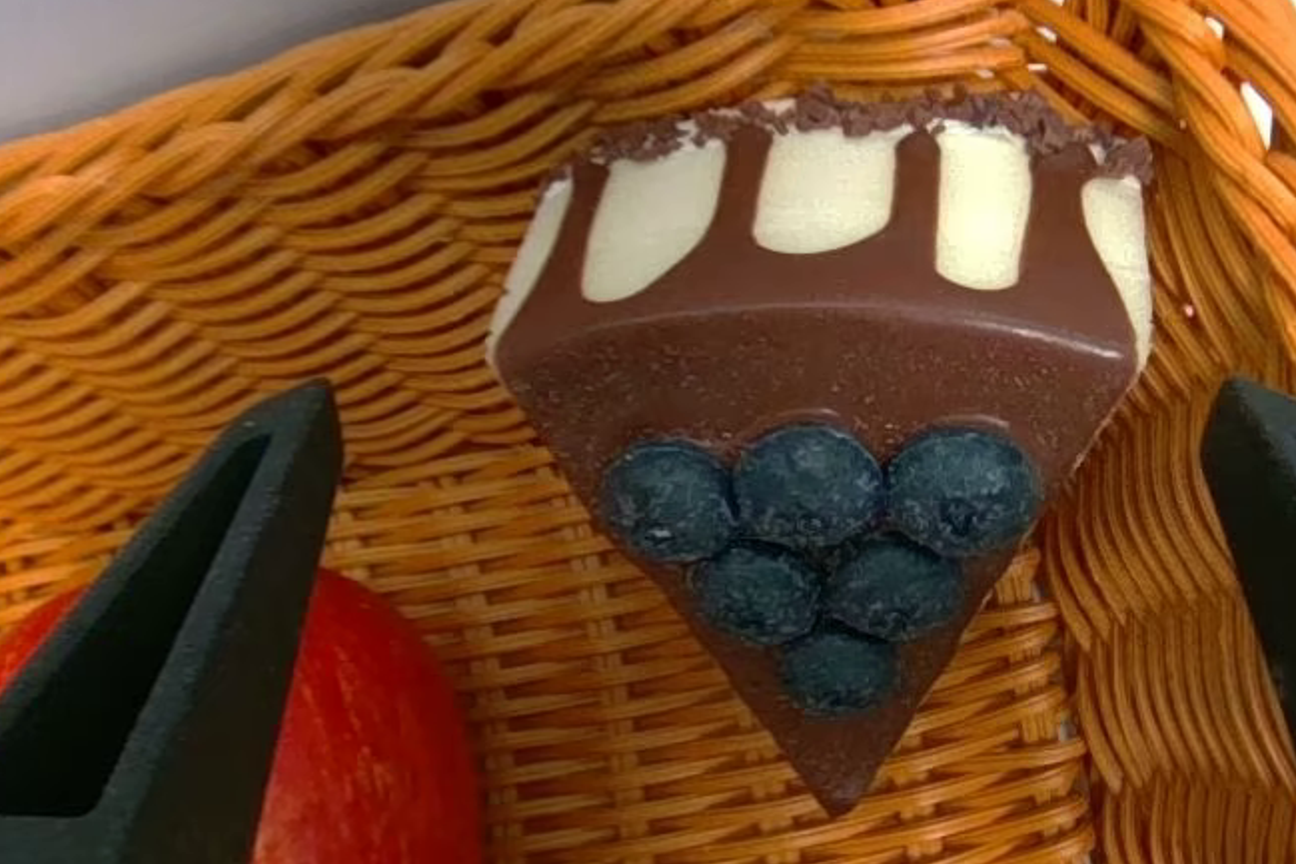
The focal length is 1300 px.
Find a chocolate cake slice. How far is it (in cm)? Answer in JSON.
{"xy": [817, 346], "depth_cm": 13.6}
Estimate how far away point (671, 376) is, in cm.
14.1
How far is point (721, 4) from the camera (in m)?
0.16
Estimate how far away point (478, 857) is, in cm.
19.3
